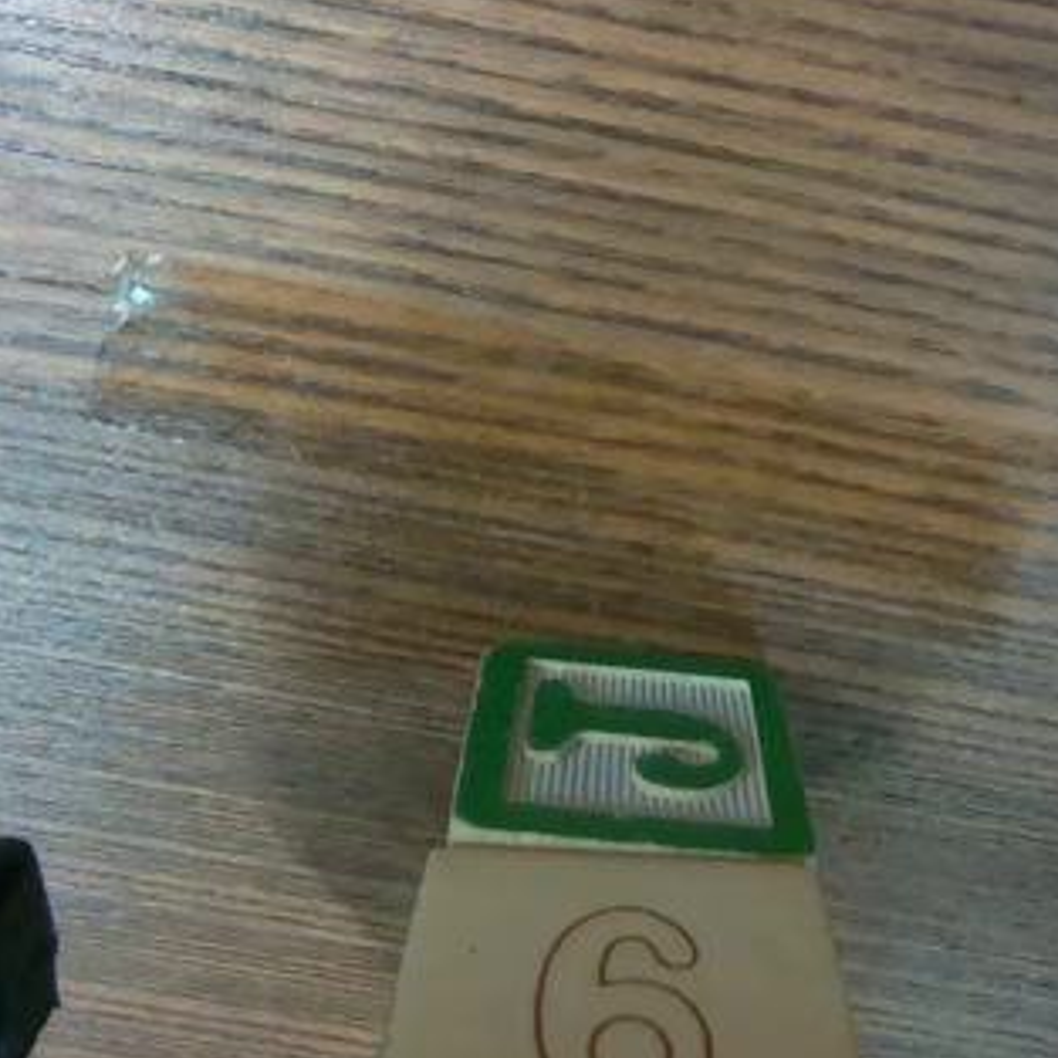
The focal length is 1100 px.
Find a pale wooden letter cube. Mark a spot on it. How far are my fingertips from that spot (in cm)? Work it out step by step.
Where the fingertips would meet: pixel (579, 898), depth ≈ 9.5 cm
Pale wooden letter cube: pixel (623, 981), depth ≈ 7.3 cm
Ahead = object depth - fingertip depth = 7.3 - 9.5 = -2.2 cm
Right of the fingertips ≈ 0.3 cm
Down from the fingertips ≈ -0.2 cm
Distance = √(ahead² + right² + down²) = √((-2.2)² + 0.3² + (-0.2)²) = 2.2 cm
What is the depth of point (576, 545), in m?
0.110
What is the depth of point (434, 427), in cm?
10.5
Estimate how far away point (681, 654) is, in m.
0.114
